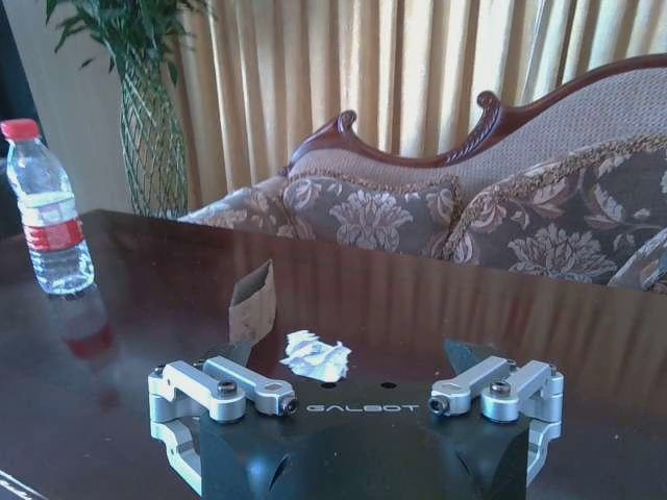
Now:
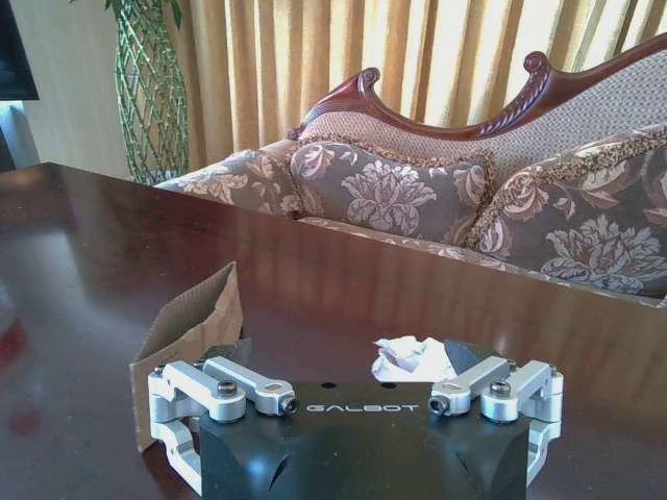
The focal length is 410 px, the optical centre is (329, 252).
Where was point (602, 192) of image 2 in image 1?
[550, 204]
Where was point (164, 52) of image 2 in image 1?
[163, 106]
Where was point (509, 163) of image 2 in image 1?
[473, 185]
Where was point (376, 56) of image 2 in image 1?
[353, 99]
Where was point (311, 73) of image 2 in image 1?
[295, 116]
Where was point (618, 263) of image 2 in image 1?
[569, 263]
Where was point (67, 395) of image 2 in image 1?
[176, 340]
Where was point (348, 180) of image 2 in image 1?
[335, 209]
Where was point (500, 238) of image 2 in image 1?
[470, 249]
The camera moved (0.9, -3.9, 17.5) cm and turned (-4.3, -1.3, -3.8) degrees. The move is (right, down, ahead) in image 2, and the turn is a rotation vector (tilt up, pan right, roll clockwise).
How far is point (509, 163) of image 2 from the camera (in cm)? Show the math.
Match in image 1: (473, 185)
Lens distortion: small
Corrected for the turn = (473, 185) rotated by (4.3, 1.3, 3.8) degrees = (491, 163)
Parallax in x = 491 - 509 = -18 px
Pixels from centre = 491 - 329 = 162 px
Depth = (focal length * move right - pixels from centre * move ahead) / parallax = (410 * 0.9 - 162 * 17.5) / (-18) = (369 - 2835) / (-18) = -2466 / (-18) = 137.0 cm
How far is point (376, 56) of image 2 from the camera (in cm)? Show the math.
Match in image 1: (353, 99)
Lens distortion: small
Corrected for the turn = (353, 99) rotated by (4.3, 1.3, 3.8) degrees = (375, 65)
Parallax in y = 65 - 56 = 9 px, too small to triangulate
Depth by eye: about 197.5 cm
